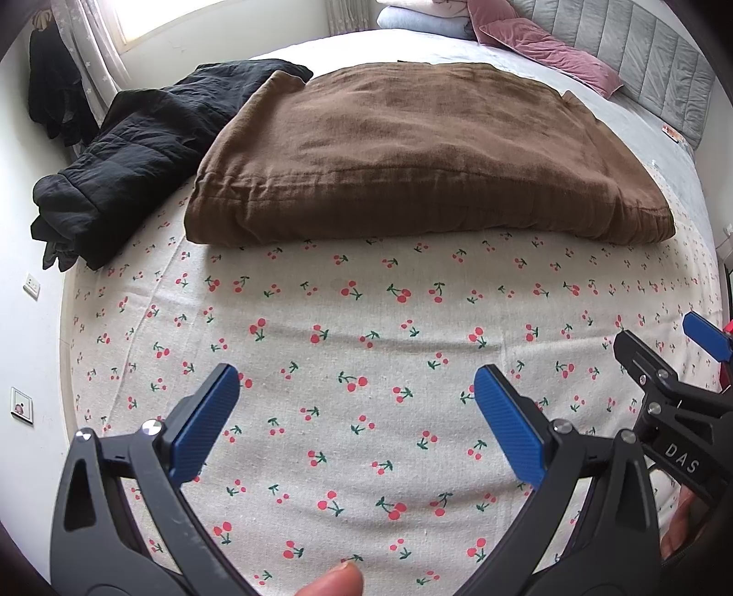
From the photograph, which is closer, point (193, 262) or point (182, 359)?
point (182, 359)

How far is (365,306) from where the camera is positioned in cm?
19.5

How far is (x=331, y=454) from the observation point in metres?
0.14

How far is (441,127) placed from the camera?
225 mm

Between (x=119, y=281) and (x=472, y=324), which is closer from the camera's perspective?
(x=472, y=324)

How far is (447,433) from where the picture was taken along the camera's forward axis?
14.4 cm

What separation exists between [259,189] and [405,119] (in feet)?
0.51

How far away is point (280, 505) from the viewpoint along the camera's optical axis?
126 millimetres

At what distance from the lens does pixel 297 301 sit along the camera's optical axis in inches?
7.95

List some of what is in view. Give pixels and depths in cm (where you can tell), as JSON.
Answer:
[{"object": "cherry-print sheet", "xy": [366, 330], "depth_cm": 18.5}, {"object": "brown padded garment", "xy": [412, 155], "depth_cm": 19.3}, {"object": "black quilted garment", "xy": [128, 151]}]

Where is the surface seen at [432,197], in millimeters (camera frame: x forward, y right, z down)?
(195, 58, -70)

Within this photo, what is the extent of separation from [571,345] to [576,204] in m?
0.13

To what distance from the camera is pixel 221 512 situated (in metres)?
0.12

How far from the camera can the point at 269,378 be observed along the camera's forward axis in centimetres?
17.3

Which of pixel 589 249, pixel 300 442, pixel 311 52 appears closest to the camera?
pixel 300 442

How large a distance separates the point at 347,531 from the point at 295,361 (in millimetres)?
116

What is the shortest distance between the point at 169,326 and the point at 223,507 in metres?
0.15

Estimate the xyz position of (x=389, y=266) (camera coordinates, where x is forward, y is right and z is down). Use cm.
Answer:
(20.9, 2.6, -1.9)
